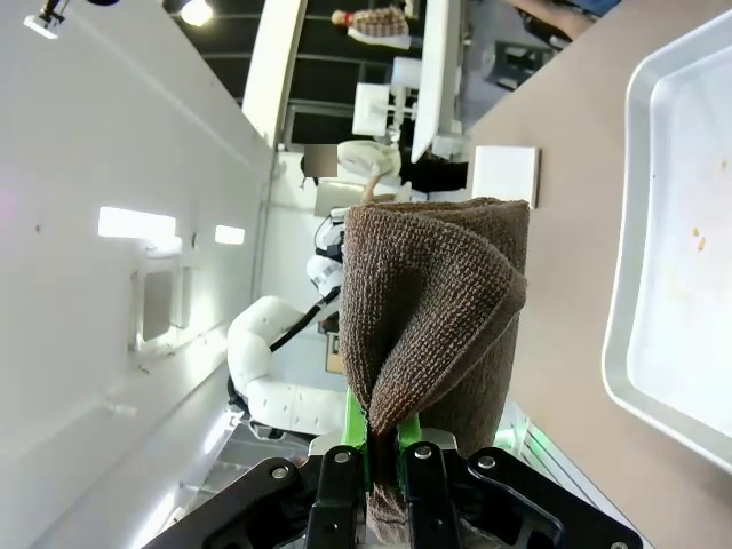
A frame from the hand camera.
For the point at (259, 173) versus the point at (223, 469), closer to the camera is the point at (223, 469).
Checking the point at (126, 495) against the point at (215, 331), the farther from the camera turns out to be the point at (215, 331).
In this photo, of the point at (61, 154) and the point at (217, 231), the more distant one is the point at (217, 231).
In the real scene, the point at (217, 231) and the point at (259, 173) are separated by 5 feet, point to point.
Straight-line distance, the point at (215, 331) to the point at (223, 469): 5 feet.
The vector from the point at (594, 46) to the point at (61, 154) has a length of 7 feet.
